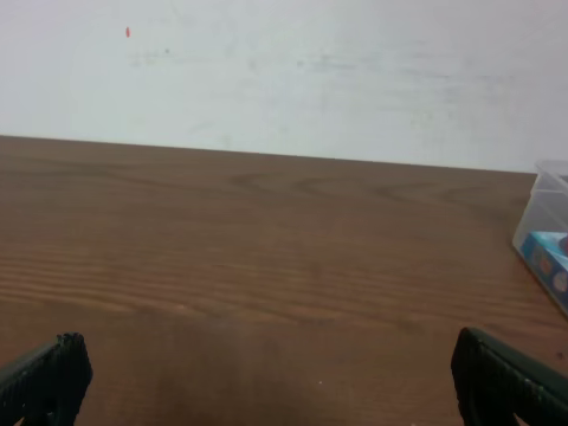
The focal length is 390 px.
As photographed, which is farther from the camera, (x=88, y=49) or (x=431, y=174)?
(x=431, y=174)

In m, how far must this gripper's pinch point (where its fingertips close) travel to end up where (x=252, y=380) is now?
0.197

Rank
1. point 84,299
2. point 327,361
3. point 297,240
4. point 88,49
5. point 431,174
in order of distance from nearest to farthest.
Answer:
point 327,361, point 84,299, point 297,240, point 88,49, point 431,174

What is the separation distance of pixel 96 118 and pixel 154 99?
10.2cm

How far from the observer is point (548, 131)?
1.980 feet

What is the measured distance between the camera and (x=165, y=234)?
0.411 metres

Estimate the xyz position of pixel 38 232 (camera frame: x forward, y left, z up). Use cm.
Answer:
(39.4, 26.2, -2.1)

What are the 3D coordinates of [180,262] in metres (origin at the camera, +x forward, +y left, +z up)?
(0.374, 0.102, -0.048)

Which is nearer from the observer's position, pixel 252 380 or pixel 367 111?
pixel 252 380

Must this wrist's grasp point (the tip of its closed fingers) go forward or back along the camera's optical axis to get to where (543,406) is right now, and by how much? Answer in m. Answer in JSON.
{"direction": "back", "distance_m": 0.028}

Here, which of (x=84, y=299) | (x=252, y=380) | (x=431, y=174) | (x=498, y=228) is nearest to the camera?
(x=252, y=380)

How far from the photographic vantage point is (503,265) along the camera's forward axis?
0.420 meters

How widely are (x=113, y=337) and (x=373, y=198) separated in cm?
36.4

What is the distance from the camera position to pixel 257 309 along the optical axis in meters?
0.331

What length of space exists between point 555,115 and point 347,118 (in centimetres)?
30.8

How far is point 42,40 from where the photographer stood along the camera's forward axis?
0.521 m

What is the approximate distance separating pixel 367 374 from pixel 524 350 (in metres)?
0.140

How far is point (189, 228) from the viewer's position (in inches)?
16.76

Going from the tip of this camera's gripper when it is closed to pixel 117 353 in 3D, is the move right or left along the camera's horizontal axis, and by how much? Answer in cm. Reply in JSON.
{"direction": "left", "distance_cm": 11.8}

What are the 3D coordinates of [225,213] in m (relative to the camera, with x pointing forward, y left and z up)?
(0.459, 0.071, -0.001)

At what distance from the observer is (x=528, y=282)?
1.313 ft

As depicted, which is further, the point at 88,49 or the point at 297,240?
the point at 88,49

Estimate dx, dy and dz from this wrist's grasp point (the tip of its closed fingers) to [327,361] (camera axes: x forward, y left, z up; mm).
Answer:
(198, -39, -79)

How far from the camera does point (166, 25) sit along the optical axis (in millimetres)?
514

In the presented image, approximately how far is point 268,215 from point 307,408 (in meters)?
0.243

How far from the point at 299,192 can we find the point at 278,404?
0.306 meters

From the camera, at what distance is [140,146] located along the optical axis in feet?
1.991
